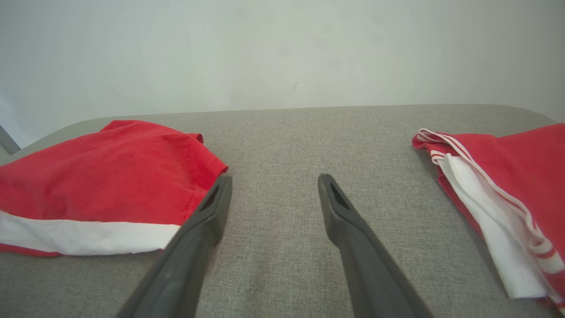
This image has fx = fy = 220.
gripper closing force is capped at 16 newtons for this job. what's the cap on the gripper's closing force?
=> the closing force is capped at 16 newtons.
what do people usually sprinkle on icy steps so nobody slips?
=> salt or grit
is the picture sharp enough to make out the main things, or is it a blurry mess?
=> it's a bit soft and grainy, but the main things are easy to make out.
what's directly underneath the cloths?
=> a greyish-brown woven surface
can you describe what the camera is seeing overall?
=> two pieces of red and white cloth lie on a greyish woven surface, one on each side. a plain pale wall is behind them, and two dark gripper fingers reach in from the bottom.
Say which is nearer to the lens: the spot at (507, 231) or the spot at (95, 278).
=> the spot at (507, 231)
